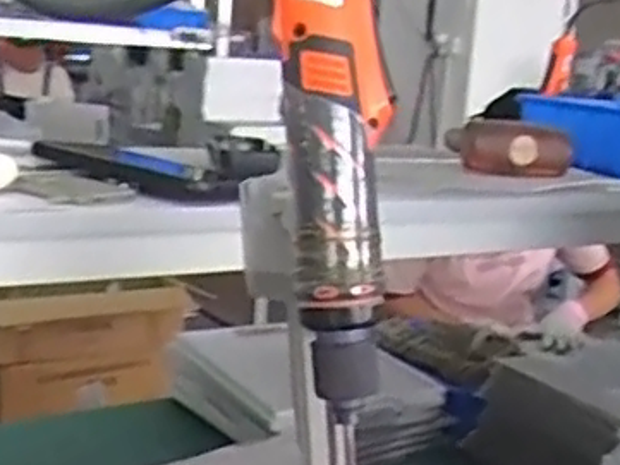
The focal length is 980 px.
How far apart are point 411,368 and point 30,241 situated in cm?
94.8

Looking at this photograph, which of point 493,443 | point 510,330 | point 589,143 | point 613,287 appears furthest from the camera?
point 510,330

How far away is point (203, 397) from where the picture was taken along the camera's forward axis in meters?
1.404

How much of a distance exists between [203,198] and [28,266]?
0.396 ft

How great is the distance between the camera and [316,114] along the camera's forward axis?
388mm

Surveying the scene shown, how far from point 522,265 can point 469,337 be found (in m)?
0.527

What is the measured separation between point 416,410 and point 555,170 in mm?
546

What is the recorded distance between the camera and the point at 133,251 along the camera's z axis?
0.637 meters

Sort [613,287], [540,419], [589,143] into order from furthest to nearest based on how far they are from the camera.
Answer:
[613,287], [540,419], [589,143]

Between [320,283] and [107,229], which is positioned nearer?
[320,283]

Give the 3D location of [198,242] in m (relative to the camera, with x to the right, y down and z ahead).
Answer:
(-0.071, 0.006, 0.624)

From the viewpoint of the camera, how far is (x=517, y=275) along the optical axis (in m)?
2.017

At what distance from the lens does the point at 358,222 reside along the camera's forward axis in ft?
1.291

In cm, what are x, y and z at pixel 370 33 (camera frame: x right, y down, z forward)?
(2.4, -7.9, 38.4)

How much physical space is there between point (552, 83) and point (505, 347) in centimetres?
41.7

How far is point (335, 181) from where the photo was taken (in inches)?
15.37

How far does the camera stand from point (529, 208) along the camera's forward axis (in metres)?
0.926

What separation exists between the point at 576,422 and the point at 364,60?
2.832ft

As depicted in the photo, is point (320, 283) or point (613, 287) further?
point (613, 287)

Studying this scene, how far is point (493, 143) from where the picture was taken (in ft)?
2.861

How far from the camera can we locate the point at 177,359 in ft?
4.731

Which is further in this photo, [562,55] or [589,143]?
[562,55]

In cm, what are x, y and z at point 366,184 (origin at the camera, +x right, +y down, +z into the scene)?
(2.3, -1.9, 39.4)
